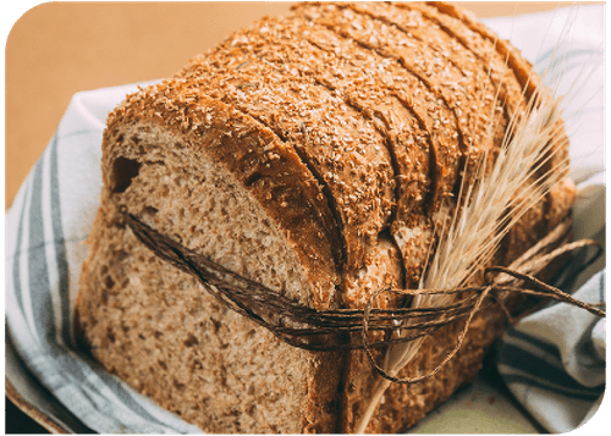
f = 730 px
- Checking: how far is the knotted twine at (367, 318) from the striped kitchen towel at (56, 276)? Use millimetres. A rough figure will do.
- 150 millimeters
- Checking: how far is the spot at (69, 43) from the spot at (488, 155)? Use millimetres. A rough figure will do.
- 229 millimeters
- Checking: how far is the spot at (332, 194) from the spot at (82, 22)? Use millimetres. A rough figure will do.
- 218 millimeters
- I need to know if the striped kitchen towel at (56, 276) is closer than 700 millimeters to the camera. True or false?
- True
